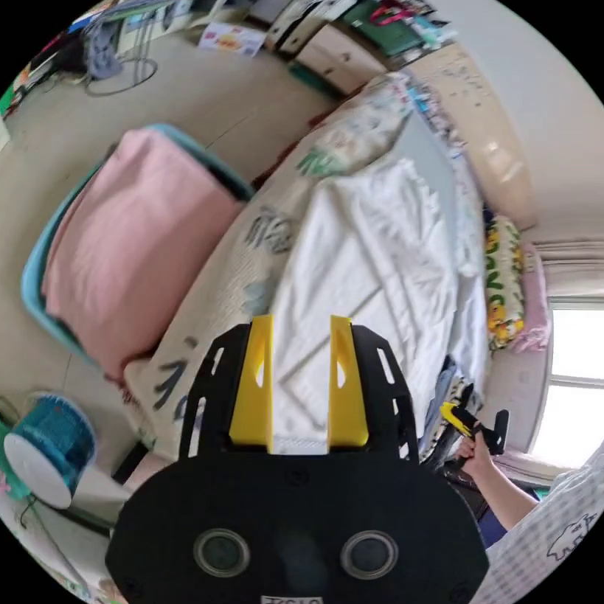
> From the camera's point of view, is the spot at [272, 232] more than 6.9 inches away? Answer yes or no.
yes
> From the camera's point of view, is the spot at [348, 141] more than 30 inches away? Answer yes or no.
no
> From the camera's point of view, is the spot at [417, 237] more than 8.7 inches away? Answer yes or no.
yes
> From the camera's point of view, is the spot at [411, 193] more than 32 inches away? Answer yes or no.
no
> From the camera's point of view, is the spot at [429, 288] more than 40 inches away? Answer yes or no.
no
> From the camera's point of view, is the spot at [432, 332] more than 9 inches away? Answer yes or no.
yes
